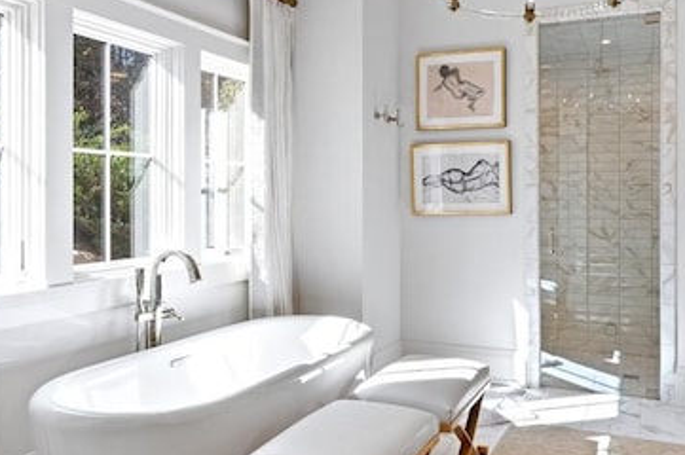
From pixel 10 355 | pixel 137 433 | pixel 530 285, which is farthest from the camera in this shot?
pixel 530 285

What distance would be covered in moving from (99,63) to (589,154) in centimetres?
272

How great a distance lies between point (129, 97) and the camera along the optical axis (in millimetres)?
3045

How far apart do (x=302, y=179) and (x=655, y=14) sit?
7.59 feet

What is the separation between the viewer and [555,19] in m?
3.62

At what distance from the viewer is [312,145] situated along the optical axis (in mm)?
3778

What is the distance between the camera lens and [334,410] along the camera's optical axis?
2.24 metres

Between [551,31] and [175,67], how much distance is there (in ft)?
7.30

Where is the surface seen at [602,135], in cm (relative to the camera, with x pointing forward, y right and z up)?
(358, 158, 56)

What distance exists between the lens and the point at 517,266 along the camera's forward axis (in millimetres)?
3863

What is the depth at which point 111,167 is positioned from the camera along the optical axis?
2935 mm

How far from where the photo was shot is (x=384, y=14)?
3.88m

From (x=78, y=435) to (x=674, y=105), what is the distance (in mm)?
3319

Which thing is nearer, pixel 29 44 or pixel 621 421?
pixel 29 44

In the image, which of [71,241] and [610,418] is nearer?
[71,241]

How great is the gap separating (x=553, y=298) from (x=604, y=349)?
1.40 ft

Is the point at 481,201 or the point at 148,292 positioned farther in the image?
the point at 481,201

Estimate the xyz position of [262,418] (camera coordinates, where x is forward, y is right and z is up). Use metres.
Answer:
(2.24, -0.27, -0.67)

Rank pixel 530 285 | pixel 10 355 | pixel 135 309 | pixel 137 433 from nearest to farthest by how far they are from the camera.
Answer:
pixel 137 433 → pixel 10 355 → pixel 135 309 → pixel 530 285

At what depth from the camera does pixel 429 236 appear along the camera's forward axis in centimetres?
412

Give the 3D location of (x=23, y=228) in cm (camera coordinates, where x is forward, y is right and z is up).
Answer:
(251, -122, 0)

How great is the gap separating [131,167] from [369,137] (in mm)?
1369

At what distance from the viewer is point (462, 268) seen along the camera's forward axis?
4.03m
